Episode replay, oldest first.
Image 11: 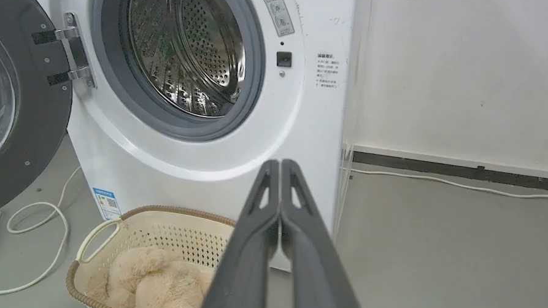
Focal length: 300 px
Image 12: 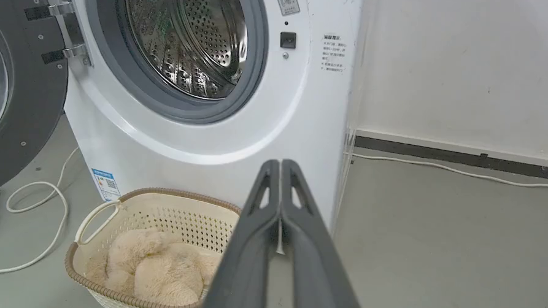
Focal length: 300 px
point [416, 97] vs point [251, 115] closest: point [251, 115]
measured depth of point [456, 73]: 843 mm
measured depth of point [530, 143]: 876 mm
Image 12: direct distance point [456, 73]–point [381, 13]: 272 mm
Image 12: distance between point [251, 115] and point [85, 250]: 400 mm
